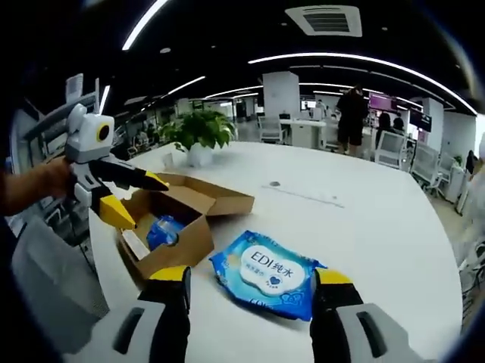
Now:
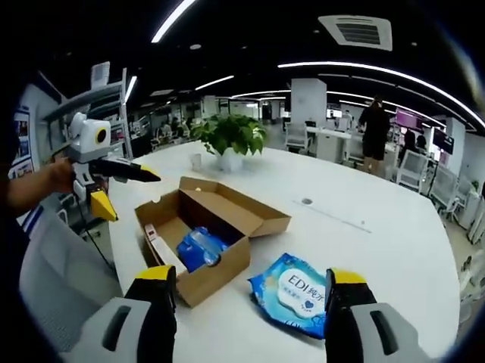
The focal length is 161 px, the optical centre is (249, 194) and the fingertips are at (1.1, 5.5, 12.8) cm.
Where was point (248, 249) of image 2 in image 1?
[208, 229]
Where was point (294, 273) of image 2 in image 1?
[257, 249]
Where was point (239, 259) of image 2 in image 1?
[198, 238]
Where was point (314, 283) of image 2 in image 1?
[279, 258]
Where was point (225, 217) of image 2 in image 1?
[190, 203]
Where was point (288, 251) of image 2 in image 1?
[250, 228]
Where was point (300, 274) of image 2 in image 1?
[263, 250]
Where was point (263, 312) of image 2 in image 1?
[227, 292]
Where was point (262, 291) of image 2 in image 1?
[224, 269]
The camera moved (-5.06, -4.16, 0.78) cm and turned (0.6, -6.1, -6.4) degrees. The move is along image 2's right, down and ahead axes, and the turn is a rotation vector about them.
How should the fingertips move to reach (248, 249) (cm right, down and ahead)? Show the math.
Match in image 1: (208, 229)
Lens distortion: too large to triangulate
Depth ≈ 29.1 cm
Right of the camera ≈ -0.2 cm
Down from the camera ≈ 10.5 cm
From the fingertips = (right, down, depth) - fingertips = (-0.2, 10.5, 29.1) - (1.1, 5.5, 12.8) = (-1.3, 5.0, 16.3) cm
Between the fingers? no
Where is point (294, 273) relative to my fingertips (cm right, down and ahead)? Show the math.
Match in image 1: (257, 249)
Lens distortion: too large to triangulate
Depth ≈ 26.0 cm
Right of the camera ≈ 8.1 cm
Down from the camera ≈ 14.5 cm
From the fingertips = (right, down, depth) - fingertips = (8.1, 14.5, 26.0) - (1.1, 5.5, 12.8) = (7.0, 9.0, 13.2) cm
Between the fingers? no
